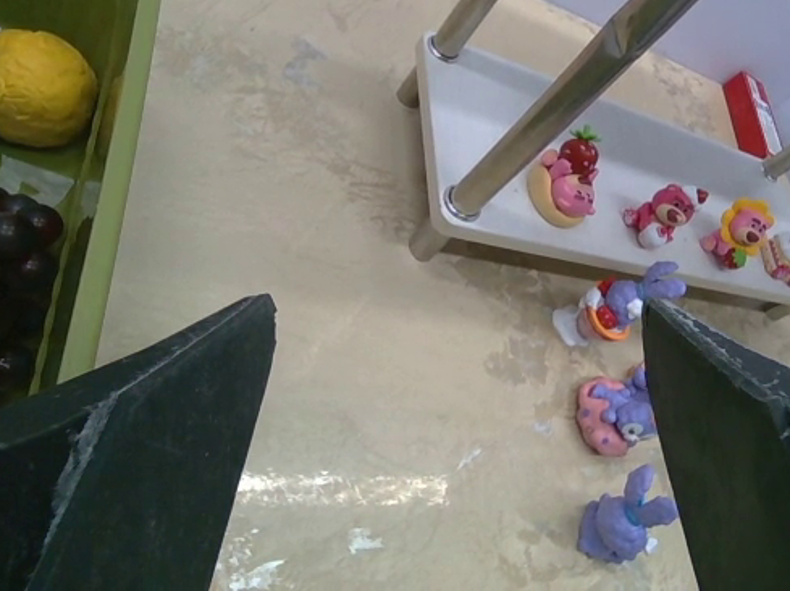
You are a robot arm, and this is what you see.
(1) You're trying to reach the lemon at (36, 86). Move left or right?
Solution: Left, judging by the image.
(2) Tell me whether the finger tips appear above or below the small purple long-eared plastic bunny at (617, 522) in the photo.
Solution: The finger tips appear above the small purple long-eared plastic bunny at (617, 522) in the photo.
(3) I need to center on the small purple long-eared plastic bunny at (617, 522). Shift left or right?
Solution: Easy: right.
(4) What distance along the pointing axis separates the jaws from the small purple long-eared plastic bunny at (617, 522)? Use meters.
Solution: That'd be 0.039 metres.
